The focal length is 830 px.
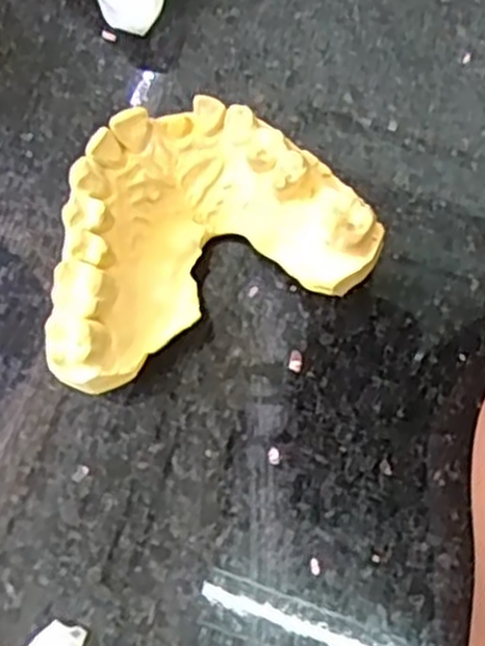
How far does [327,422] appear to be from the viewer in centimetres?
18.3

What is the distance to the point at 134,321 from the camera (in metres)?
0.174

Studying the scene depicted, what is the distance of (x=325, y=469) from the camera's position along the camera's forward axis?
18.1cm

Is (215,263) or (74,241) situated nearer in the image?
(74,241)

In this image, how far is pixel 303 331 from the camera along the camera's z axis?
0.187 metres

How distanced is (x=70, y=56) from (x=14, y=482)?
102 mm

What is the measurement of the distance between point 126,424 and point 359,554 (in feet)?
0.185

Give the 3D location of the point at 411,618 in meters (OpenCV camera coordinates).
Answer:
(0.034, 0.059, 0.175)

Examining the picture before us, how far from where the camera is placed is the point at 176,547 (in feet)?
0.594

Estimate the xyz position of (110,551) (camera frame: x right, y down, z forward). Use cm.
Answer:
(-2.7, 4.7, 18.2)

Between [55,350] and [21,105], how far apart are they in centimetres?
7.2

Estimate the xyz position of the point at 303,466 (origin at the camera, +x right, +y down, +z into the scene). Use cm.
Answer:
(1.3, 3.0, 18.2)

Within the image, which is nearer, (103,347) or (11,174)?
(103,347)

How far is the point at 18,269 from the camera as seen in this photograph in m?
0.194

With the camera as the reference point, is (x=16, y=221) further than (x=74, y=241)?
Yes

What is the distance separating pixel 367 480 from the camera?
18.1 centimetres

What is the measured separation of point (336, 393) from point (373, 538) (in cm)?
3.0

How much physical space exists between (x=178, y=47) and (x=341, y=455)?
0.106 m

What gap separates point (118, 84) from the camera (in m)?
0.201

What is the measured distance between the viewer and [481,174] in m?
0.190
